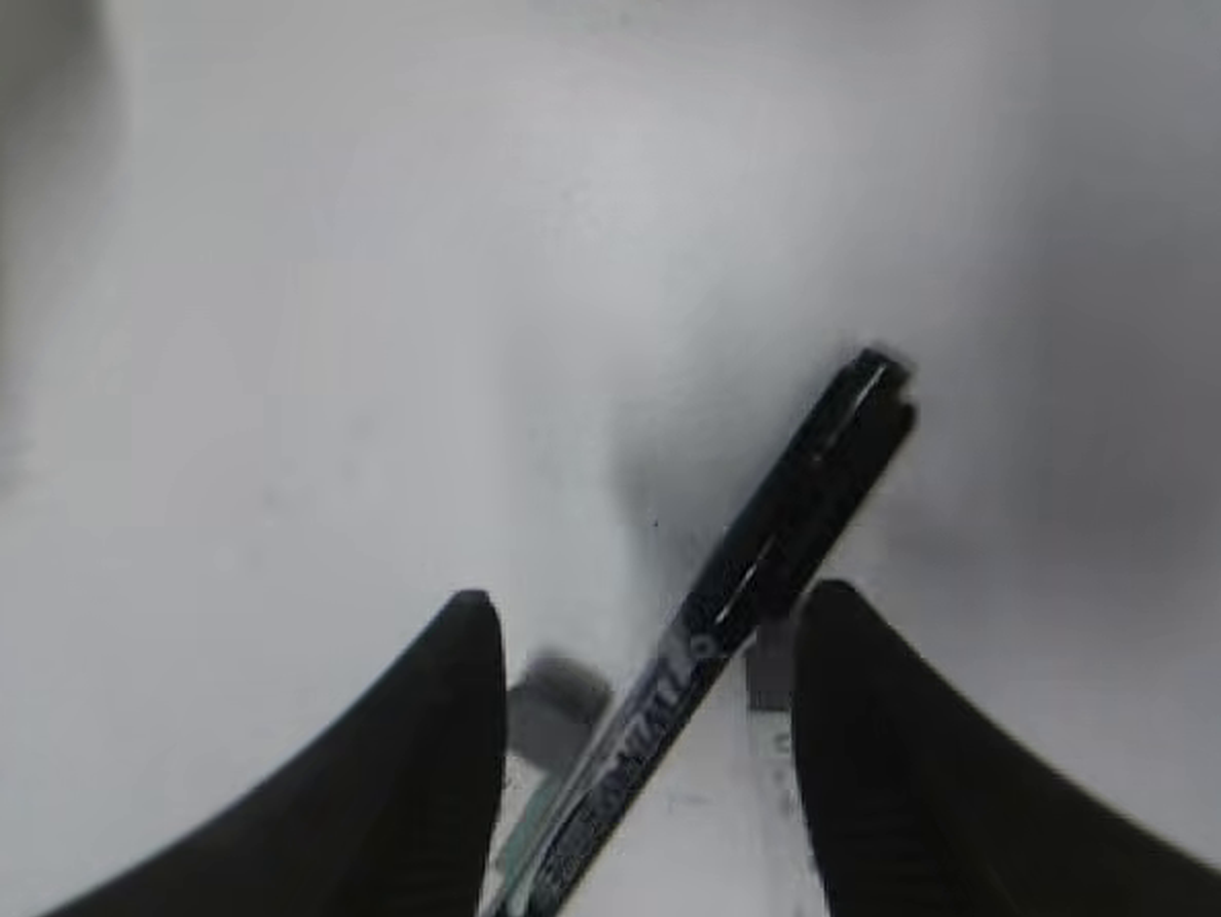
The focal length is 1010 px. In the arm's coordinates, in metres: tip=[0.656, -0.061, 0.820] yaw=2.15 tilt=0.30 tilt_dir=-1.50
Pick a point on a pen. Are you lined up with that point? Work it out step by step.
Pen: at (780, 543)
Going straight down, the gripper lands at: (708, 557)
Error right in the picture ≈ 0.012 m
Error up in the picture ≈ 0.003 m
Picture right, in the arm's axes = (cos(yaw), sin(yaw)) = (cos(2.15), sin(2.15)) = (-0.547, 0.837)
Picture up, in the arm's axes = (-sin(yaw), cos(yaw)) = (-0.837, -0.547)
Move = error right · picture right + error up · picture up = 0.012 · (-0.547, 0.837) + 0.003 · (-0.837, -0.547) = (-0.009, 0.008) m
Target = tip + move = (0.656, -0.061) + (-0.009, 0.008) = (0.647, -0.053) m
Distance to move = √((-0.009)² + 0.008²) = 0.012 m
Lined up (within 0.02 m)? 0.012 < 0.02, so yes
